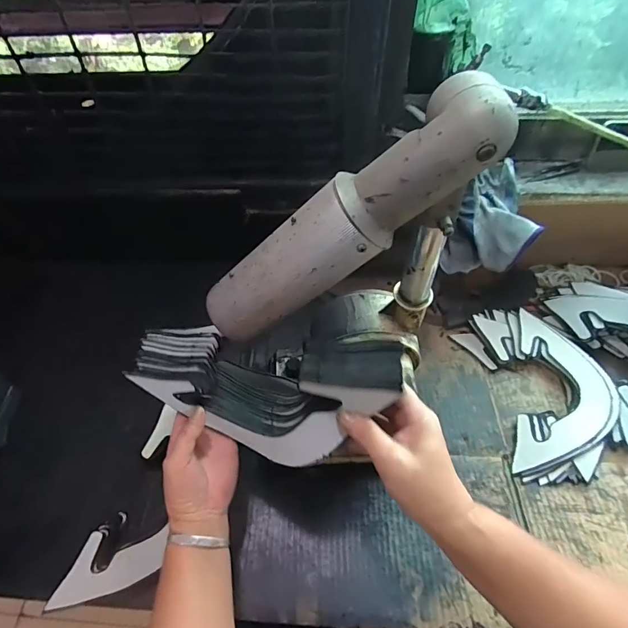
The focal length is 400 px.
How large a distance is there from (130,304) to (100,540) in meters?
0.34

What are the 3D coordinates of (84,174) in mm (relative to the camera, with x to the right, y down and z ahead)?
(-358, -218, 589)

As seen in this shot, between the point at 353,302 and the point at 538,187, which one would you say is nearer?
the point at 353,302

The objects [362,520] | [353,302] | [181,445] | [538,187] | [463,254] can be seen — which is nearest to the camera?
[181,445]

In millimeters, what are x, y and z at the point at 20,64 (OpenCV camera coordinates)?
(-394, -335, 498)

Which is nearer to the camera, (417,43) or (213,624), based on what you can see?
(213,624)

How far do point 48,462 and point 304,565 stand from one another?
1.240 feet

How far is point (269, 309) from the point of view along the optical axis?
328 millimetres

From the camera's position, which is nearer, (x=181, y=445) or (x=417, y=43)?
(x=181, y=445)

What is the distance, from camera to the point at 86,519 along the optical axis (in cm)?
51.8

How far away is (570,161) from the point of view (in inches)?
28.22

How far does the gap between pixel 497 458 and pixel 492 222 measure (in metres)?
0.33

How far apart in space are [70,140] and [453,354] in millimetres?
683

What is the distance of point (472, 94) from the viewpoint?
0.771 feet

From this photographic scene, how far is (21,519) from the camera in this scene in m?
0.51

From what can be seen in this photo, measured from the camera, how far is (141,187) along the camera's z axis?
0.62 m

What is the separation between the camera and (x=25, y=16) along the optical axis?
1.509 ft

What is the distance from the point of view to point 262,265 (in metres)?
0.31

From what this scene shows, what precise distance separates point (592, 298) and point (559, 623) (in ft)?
1.65

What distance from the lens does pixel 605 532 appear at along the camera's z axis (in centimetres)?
51.4

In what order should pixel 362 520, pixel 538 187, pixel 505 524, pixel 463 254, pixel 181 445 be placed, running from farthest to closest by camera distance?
1. pixel 538 187
2. pixel 463 254
3. pixel 362 520
4. pixel 181 445
5. pixel 505 524

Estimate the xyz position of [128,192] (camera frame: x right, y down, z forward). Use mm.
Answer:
(-301, -198, 619)

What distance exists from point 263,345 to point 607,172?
64.1 cm
